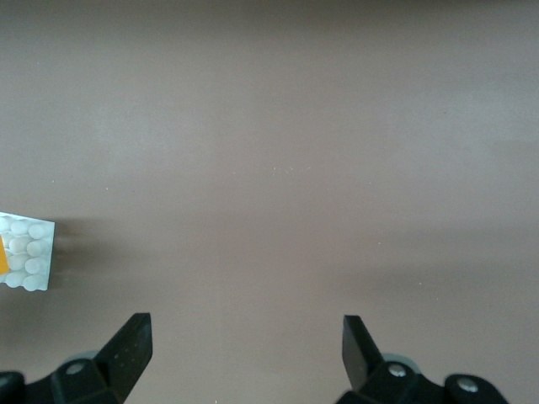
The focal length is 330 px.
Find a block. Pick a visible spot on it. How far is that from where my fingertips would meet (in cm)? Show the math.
Where the fingertips would meet: at (250, 321), depth ≈ 16.4 cm
Block: at (27, 236), depth ≈ 56.8 cm
Forward = object depth - fingertip depth = 56.8 - 16.4 = 40.4 cm
Right of the fingertips ≈ -41.9 cm
Down from the fingertips ≈ -0.2 cm
Distance = sqrt(forward^2 + right^2 + down^2) = sqrt(40.4^2 + (-41.9)^2 + (-0.2)^2) = 58.2 cm
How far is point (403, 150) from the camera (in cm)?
53.7
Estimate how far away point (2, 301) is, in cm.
59.8
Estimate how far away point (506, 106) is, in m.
0.52
